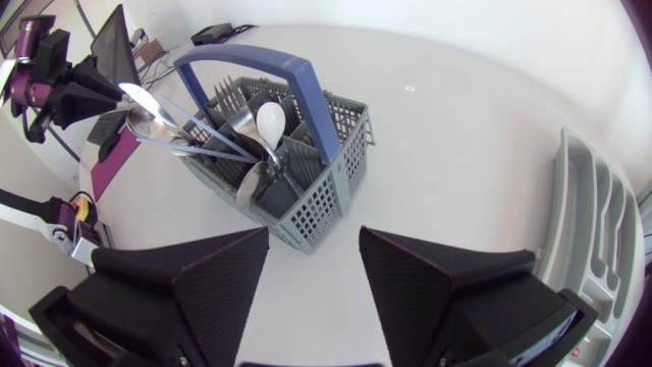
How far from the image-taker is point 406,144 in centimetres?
33.8

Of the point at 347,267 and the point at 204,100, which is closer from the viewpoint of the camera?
the point at 347,267

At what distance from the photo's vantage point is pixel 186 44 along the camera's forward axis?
106.4cm

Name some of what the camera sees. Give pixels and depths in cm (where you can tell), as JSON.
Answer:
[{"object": "basket", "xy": [326, 193], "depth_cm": 21.5}, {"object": "organizer", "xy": [601, 224]}]

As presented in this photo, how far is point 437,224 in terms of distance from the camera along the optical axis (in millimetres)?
258

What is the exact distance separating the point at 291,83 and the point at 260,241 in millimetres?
97

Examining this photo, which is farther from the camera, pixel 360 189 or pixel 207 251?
pixel 360 189

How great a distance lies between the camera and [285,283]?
255mm

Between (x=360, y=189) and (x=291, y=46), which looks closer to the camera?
(x=360, y=189)

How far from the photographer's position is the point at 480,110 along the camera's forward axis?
0.35m

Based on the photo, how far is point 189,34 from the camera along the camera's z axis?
119.2 centimetres

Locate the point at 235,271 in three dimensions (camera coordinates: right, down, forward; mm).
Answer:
(-31, 38, 79)

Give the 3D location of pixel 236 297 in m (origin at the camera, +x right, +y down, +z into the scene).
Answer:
(-0.032, 0.050, 0.079)

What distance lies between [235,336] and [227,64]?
0.77 m

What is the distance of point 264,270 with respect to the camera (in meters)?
0.27

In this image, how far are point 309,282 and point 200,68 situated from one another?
80.7 cm

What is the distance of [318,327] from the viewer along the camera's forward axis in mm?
218

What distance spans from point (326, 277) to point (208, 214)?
21.0cm
